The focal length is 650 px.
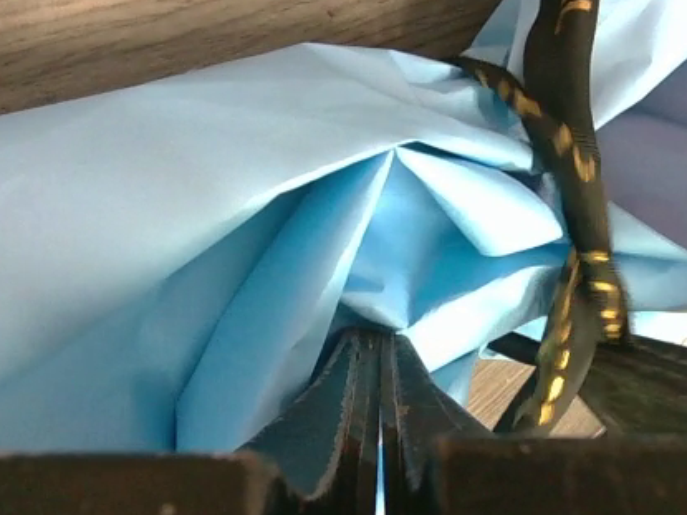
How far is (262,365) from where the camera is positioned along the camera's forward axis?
0.112m

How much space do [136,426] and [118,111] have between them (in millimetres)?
55

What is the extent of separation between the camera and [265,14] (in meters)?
0.129

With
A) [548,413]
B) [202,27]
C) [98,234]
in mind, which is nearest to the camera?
[98,234]

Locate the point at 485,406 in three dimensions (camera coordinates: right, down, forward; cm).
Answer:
(5.9, 6.2, 26.6)

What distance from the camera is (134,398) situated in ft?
0.388

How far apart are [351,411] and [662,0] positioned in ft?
0.382

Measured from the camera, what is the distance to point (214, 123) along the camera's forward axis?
102mm

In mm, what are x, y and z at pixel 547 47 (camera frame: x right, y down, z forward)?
(42, -43, 131)

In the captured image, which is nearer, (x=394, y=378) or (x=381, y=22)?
(x=394, y=378)

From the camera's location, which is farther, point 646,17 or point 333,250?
point 646,17

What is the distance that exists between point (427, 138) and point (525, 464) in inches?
3.15

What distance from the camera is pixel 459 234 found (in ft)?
0.453

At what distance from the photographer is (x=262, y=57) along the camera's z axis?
121mm

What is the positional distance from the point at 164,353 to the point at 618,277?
9.4 cm

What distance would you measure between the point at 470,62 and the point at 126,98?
71 millimetres

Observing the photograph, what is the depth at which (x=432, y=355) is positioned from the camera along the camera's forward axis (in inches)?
5.75

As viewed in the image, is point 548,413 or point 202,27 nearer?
point 202,27

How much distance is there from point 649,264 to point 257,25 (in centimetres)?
10.2

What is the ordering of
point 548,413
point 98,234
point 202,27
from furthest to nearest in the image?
point 548,413 → point 202,27 → point 98,234

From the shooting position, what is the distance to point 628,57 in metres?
0.138

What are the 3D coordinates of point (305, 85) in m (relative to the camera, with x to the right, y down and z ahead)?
(-0.006, -0.030, 0.114)

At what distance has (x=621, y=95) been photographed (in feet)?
0.448
